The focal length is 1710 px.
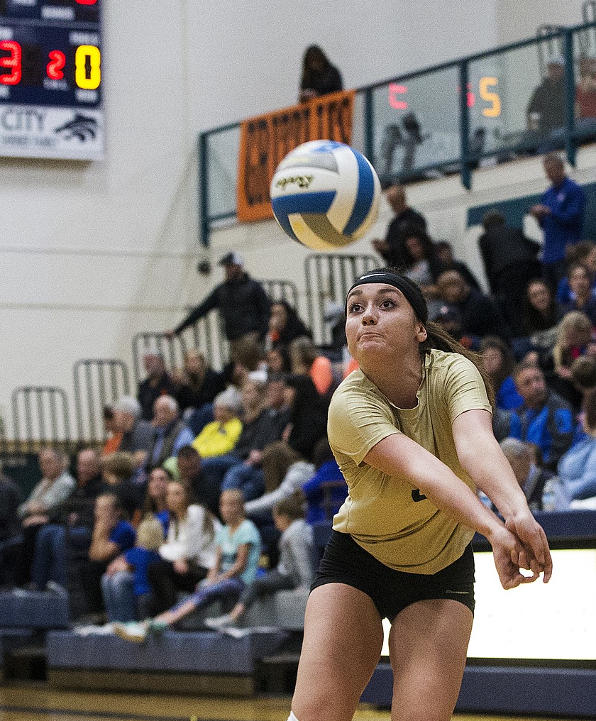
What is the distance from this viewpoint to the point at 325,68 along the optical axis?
21.0 meters

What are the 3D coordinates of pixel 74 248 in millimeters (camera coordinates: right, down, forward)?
(-2882, -1452, 22105)

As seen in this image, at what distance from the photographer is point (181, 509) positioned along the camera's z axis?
1357 centimetres

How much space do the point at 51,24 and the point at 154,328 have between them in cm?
445

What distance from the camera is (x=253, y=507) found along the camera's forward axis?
44.2 ft

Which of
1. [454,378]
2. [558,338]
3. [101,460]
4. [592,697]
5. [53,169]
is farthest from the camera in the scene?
[53,169]

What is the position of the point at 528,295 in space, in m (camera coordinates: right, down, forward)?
(2.12, -0.59, 15.64)

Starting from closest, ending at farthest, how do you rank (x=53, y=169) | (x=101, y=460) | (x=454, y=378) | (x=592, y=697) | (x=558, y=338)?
(x=454, y=378) < (x=592, y=697) < (x=558, y=338) < (x=101, y=460) < (x=53, y=169)

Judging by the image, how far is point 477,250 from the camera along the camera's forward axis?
752 inches

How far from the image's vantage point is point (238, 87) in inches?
905

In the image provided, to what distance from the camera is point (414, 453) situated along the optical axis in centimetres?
450

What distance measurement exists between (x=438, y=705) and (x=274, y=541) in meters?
8.72

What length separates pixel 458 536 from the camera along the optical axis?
4877mm

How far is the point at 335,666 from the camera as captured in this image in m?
4.70

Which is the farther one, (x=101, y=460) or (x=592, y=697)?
(x=101, y=460)

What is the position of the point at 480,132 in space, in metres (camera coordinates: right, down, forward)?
(2.01, -2.51, 18.83)

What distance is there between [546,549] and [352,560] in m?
0.85

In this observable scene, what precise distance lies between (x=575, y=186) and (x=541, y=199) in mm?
1016

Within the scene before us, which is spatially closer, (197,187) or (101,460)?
(101,460)

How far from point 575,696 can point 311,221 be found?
3.97 metres

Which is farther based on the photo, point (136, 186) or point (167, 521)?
point (136, 186)

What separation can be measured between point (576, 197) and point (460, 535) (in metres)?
11.9

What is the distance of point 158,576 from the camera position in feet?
43.8
